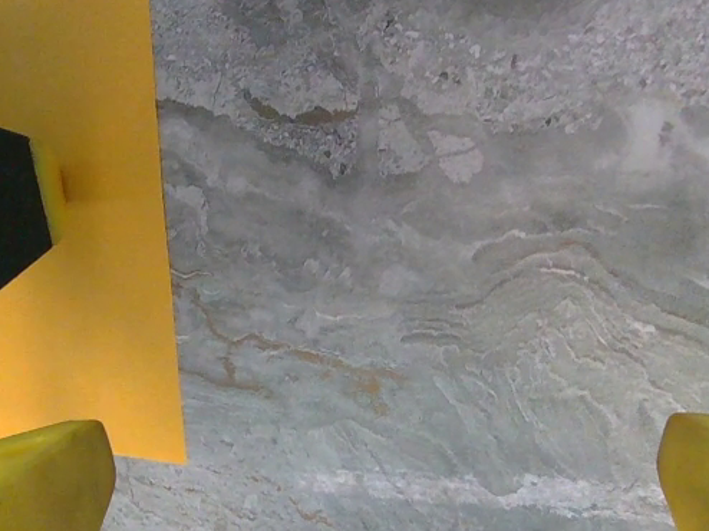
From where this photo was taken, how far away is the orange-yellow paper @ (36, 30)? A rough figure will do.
21 cm.

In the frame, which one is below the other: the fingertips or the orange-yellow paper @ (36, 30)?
The fingertips.

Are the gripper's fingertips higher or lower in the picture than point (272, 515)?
Higher.

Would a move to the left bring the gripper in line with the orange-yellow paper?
Yes.

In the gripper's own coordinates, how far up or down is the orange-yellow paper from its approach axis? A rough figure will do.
5 cm up.

